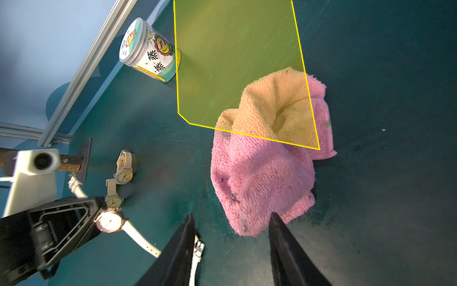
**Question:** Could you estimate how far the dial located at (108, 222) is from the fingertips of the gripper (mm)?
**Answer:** 181 millimeters.

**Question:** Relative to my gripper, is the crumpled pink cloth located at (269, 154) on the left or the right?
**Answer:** Right.

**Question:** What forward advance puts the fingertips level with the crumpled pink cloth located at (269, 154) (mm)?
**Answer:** 36 millimeters.

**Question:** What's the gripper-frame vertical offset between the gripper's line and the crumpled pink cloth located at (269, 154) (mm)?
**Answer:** 24 millimeters up.

